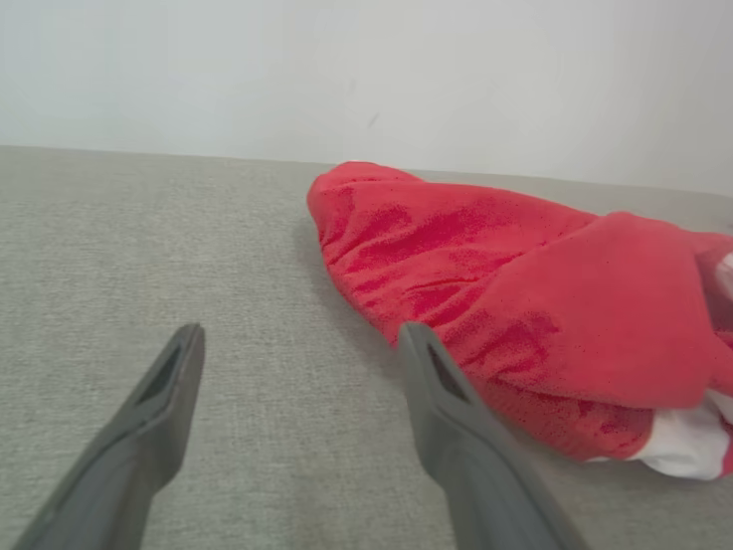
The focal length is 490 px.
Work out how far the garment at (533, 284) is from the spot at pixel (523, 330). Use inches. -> 0.7 inches
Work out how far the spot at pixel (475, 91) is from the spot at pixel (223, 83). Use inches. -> 11.9 inches
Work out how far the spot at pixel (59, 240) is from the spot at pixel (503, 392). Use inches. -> 8.9 inches
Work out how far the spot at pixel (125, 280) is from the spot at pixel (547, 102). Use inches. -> 23.5 inches
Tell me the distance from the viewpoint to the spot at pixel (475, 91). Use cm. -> 62.7 centimetres
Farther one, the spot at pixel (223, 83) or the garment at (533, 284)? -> The spot at pixel (223, 83)
